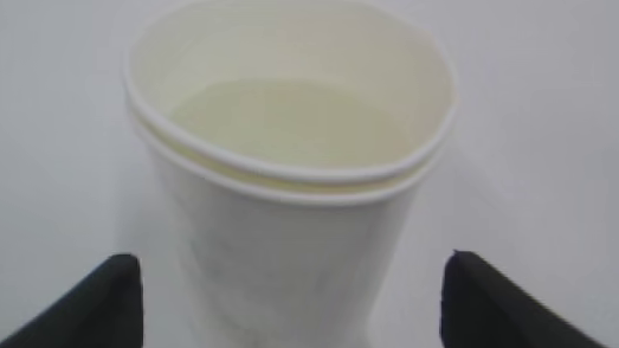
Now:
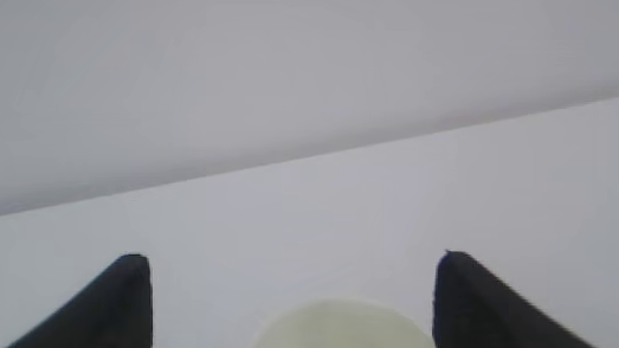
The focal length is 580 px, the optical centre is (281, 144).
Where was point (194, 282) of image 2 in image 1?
[104, 60]
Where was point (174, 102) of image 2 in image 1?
out of view
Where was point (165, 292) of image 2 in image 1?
[65, 68]
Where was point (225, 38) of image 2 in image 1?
out of view
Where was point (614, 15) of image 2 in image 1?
out of view
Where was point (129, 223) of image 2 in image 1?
[29, 3]
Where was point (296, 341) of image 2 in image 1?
[218, 44]
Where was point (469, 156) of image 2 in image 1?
out of view
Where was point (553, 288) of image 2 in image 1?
[529, 84]
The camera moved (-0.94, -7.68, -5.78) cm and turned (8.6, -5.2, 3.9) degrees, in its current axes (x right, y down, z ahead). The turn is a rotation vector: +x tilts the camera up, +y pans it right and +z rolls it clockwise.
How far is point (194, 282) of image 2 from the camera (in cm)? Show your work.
In image 1: (104, 60)
Lens distortion: small
With the camera's turn undone = (104, 60) rotated by (-8.6, 5.2, -3.9) degrees = (159, 159)
Parallax in y = 159 - 282 = -123 px
Pixels from centre = 159 - 144 = 15 px
Depth = (focal length * move down - pixels from centre * move ahead) / parallax = (580 * (-7.68) - 15 * (-5.78)) / (-123) = (-4454.4 - (-86.7)) / (-123) = -4367.7 / (-123) = 35.5 cm
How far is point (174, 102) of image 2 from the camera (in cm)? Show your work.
In image 1: out of view, so can't triangulate
Depth by eye ~ 45.3 cm
